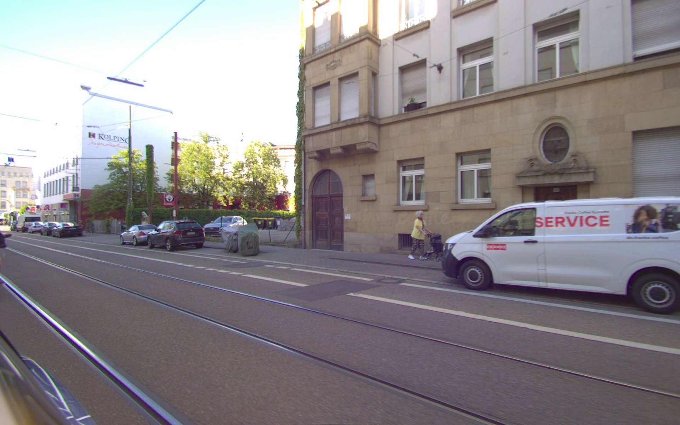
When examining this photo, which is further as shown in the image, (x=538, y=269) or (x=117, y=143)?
(x=117, y=143)

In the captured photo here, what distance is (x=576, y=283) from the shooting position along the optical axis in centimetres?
668

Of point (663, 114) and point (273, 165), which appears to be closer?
point (663, 114)

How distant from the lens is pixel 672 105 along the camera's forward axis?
8.69 meters

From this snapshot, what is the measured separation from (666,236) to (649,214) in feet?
1.38

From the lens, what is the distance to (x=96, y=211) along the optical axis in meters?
40.1

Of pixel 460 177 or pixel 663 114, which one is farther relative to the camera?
pixel 460 177

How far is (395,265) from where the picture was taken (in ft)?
37.4

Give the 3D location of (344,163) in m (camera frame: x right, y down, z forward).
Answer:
(0.45, -2.08, 15.62)

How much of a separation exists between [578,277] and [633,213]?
1416mm

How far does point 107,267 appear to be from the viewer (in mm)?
11822

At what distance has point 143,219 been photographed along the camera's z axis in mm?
31647

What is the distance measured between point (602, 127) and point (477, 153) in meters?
3.63

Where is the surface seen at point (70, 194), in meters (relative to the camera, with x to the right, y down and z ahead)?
(-35.04, -2.14, 46.89)

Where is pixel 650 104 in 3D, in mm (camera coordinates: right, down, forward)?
(8032, -2641, 8976)

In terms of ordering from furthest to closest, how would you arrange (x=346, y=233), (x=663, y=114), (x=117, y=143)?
(x=117, y=143)
(x=346, y=233)
(x=663, y=114)

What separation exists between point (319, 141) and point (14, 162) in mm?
22690

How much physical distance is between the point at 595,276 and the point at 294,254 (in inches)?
429

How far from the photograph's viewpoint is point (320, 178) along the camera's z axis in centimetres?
1738

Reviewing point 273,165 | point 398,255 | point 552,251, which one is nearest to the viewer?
point 552,251

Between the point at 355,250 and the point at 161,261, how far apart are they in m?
7.69

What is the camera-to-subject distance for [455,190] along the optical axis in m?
12.3

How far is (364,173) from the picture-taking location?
14.9 m
